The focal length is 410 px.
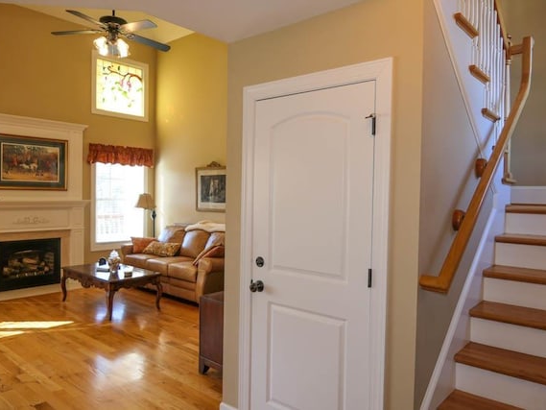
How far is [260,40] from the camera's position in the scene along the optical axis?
2.48 m

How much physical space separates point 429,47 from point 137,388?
299cm

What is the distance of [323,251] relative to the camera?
2186 mm

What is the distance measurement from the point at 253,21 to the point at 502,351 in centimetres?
229

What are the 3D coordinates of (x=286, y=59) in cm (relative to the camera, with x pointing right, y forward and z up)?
(8, 235, 83)

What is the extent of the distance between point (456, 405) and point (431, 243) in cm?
85

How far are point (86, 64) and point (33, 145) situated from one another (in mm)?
1647

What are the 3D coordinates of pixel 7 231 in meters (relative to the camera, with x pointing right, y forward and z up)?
(-3.74, 5.88, -0.38)

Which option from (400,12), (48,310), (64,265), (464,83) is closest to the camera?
(400,12)

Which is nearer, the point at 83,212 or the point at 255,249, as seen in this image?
the point at 255,249

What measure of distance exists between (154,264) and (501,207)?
4488 millimetres

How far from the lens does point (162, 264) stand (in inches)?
226

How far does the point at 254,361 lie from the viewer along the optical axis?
2526mm

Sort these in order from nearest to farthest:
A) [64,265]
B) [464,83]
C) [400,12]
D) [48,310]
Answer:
[400,12]
[464,83]
[48,310]
[64,265]

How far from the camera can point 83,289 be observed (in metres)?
6.31

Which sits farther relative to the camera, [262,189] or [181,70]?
[181,70]

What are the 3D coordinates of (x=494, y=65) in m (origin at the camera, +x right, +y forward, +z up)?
(1.62, 2.98, 1.02)

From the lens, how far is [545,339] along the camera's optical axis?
7.03 ft

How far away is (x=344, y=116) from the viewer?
209cm

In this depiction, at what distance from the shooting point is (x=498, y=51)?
3.09 meters

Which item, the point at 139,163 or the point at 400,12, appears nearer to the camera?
the point at 400,12

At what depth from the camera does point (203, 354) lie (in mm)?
3328

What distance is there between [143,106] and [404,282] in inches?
270
